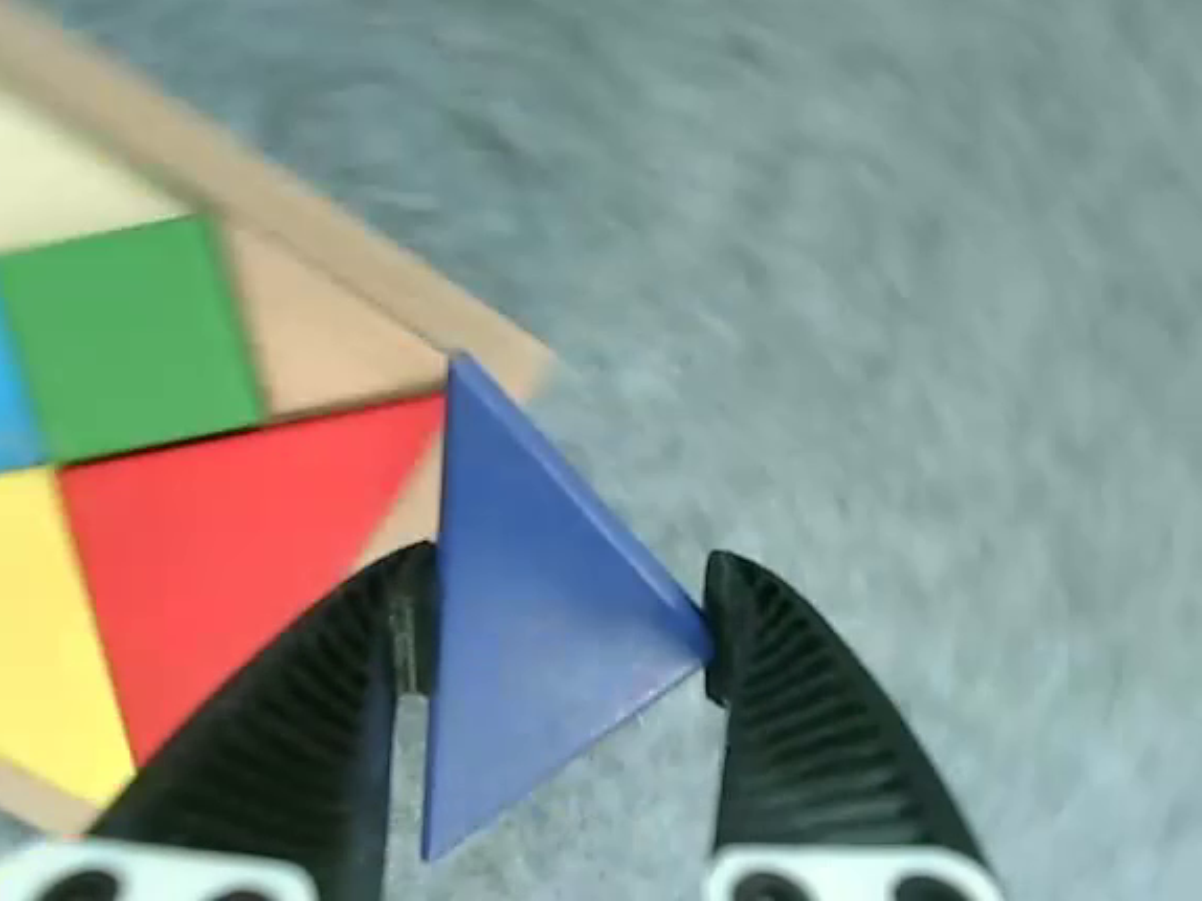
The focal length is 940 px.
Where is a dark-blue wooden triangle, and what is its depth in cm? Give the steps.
Position in the image: (514, 547)
Edge pixels: (438, 607), (701, 620)
Size in the image = sqrt((701 - 438)**2 + (620 - 607)**2) = 263 px
True size ~ 3.3 cm
Distance = focal length * true size / size in the image = 940 * 3.3 / 263 = 11.8 cm
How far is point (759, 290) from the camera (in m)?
0.176
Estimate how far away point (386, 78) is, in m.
0.163
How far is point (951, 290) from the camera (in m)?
0.180
